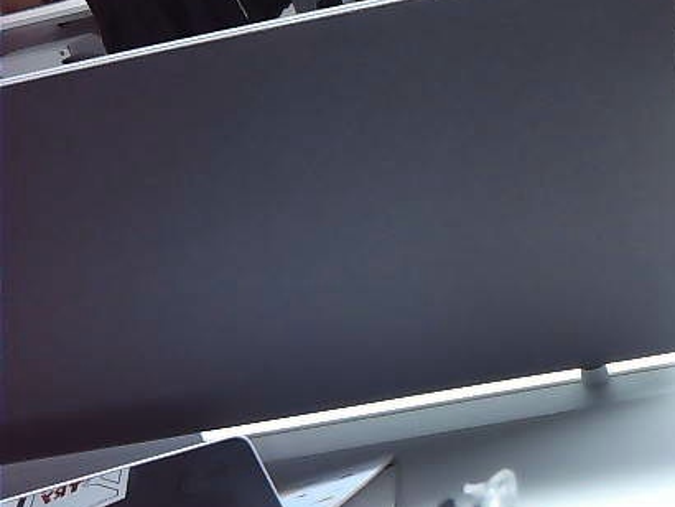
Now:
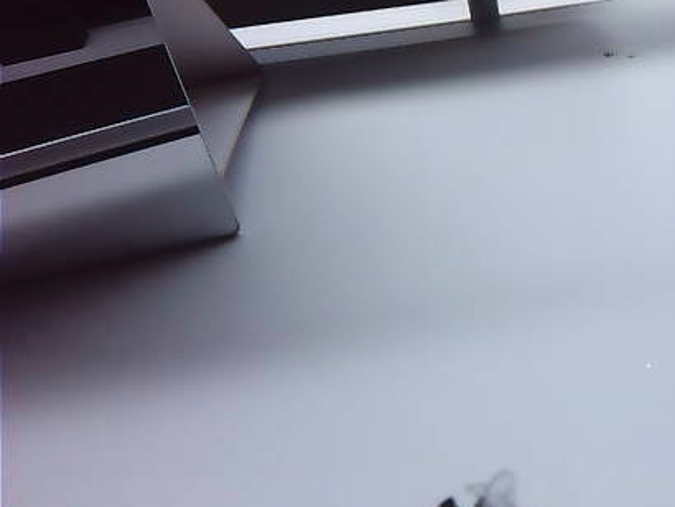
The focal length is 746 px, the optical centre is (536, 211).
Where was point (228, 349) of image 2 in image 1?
out of view
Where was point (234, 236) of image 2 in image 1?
out of view
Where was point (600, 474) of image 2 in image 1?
out of view
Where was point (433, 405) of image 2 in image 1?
out of view
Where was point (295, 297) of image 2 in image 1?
out of view
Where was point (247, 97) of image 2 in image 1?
out of view
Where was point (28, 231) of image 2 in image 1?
out of view
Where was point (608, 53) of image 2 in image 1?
out of view
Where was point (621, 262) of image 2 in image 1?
out of view
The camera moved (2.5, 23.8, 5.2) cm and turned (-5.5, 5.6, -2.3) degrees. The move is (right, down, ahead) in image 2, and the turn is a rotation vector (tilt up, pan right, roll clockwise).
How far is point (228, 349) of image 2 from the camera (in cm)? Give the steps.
In image 1: out of view, so can't triangulate
Depth by eye: about 31.7 cm
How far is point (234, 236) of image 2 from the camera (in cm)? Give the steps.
In image 1: out of view, so can't triangulate
Depth by eye: about 38.7 cm
